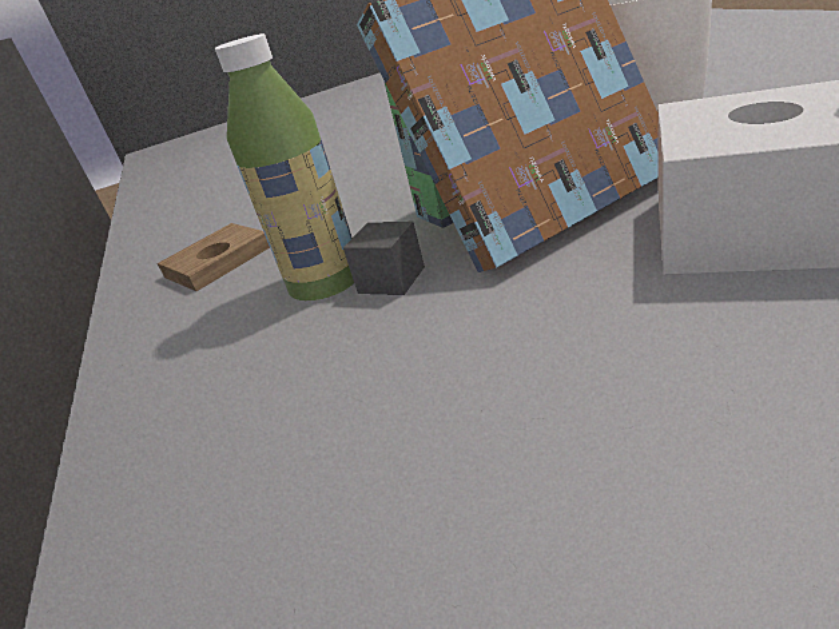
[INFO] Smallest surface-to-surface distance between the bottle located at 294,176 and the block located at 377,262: 9 millimetres
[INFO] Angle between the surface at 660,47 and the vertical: 1°
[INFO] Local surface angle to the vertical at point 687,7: 0°
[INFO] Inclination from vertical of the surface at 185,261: 90°
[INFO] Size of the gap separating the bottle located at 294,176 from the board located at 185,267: 67 millimetres
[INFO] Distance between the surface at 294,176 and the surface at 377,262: 73 millimetres
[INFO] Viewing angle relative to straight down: 58°
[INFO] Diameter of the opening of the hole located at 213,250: 29 millimetres
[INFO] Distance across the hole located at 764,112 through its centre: 36 millimetres
